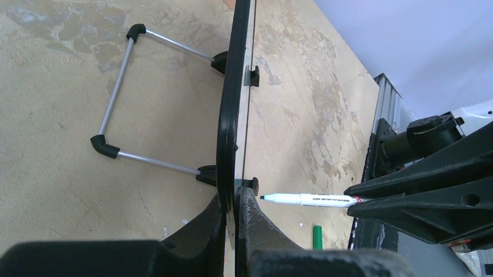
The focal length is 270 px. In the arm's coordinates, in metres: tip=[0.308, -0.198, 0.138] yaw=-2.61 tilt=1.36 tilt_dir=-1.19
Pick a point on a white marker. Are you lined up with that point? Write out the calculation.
White marker: pixel (338, 201)
Spot straight below the gripper: (161, 230)
Offset right in the picture ≈ 0.102 m
Offset up in the picture ≈ 0.016 m
Picture right, in the arm's axes = (cos(yaw), sin(yaw)) = (cos(-2.61), sin(-2.61)) = (-0.862, -0.507)
Picture up, in the arm's axes = (-sin(yaw), cos(yaw)) = (0.507, -0.862)
Move = offset right * picture right + offset up * picture up = 0.102 * (-0.862, -0.507) + 0.016 * (0.507, -0.862) = (-0.080, -0.066) m
New position = tip + move = (0.308, -0.198) + (-0.080, -0.066) = (0.228, -0.264) m
Distance to move = sqrt((-0.080)^2 + (-0.066)^2) = 0.104 m
Lined up (within 0.02 m)? 0.104 >= 0.02, so no
